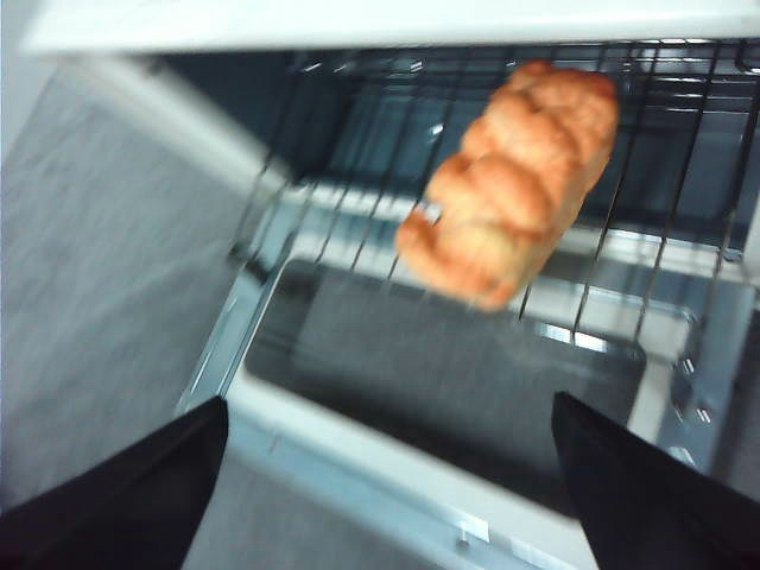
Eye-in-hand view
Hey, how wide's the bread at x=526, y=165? I'd estimate 5.7cm.
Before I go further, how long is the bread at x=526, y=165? My estimate is 10.4cm.
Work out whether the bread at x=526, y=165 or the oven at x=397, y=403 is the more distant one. It's the oven.
